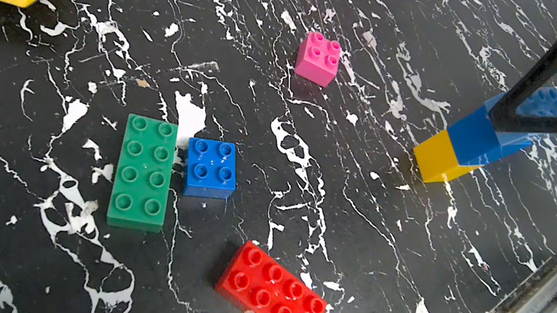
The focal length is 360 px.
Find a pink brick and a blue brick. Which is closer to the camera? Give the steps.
Pink brick: pixel (318, 57), depth ~ 29.8 cm
Blue brick: pixel (210, 166), depth ~ 23.3 cm
Depths: 23.3 < 29.8
Closer: blue brick
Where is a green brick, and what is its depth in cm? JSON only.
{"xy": [143, 172], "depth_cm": 21.6}
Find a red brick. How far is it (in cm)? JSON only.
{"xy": [271, 295], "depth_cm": 21.7}
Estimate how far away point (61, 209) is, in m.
0.211
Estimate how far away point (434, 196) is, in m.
0.321
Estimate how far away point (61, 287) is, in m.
0.198
